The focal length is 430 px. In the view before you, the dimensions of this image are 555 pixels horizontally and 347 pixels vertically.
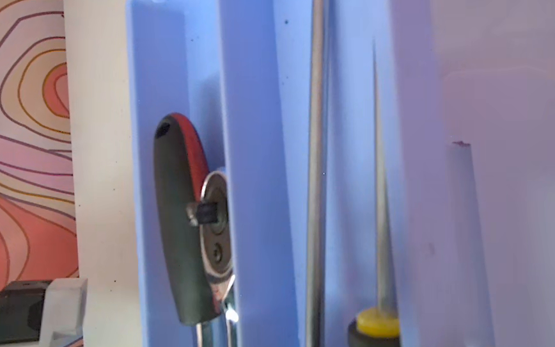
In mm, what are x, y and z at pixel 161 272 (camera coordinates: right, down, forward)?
(-42, 34, 179)

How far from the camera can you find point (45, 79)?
0.812m

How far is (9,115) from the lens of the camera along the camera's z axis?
784 millimetres

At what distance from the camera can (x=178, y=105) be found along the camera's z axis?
183mm

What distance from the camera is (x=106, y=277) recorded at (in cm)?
65.2

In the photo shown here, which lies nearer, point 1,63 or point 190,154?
point 190,154

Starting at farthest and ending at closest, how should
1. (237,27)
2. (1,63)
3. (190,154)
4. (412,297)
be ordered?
(1,63) → (190,154) → (237,27) → (412,297)

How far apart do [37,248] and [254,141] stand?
30.17 inches

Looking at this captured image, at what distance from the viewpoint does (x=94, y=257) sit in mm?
694

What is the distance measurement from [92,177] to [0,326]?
398 millimetres

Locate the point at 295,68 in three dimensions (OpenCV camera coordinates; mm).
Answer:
(6, -31, 134)

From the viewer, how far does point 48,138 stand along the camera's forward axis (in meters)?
0.811

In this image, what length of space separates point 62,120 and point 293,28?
783mm

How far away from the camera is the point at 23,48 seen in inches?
31.34

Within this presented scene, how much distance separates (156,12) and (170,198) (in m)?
0.071

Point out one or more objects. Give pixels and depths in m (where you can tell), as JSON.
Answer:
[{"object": "white lid", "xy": [535, 149]}, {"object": "ratchet", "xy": [196, 229], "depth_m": 0.163}]

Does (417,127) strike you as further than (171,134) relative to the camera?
No

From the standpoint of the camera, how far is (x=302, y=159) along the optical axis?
0.136m
